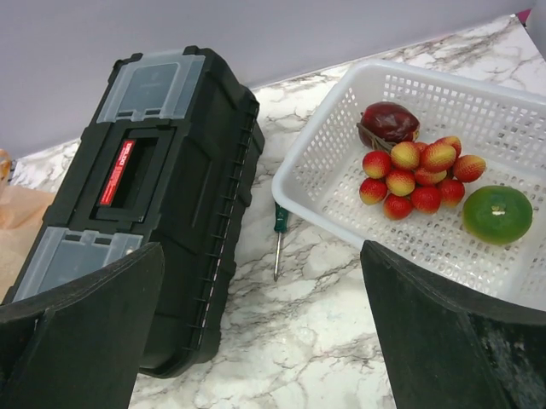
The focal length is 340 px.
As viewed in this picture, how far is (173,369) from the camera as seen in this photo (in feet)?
1.221

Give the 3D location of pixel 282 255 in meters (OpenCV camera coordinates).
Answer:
(0.011, 0.075, 0.516)

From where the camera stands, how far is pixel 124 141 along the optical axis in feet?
1.376

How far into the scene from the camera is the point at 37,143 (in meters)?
0.797

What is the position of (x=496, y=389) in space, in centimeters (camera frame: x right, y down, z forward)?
(4.2, 3.5, 6.2)

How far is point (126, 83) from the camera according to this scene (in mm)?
465

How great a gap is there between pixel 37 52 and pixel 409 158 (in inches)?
25.56

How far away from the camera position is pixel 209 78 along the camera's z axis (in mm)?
434

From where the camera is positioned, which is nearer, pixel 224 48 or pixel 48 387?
pixel 48 387

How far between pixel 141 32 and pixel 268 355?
0.564 metres

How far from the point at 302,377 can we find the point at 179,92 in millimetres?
402

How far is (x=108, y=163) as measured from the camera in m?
0.409

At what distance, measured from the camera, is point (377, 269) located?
0.413 ft

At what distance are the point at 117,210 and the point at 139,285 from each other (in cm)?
28.2

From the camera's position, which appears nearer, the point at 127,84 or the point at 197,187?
the point at 197,187

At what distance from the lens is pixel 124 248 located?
1.138 feet

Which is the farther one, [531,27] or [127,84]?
[531,27]
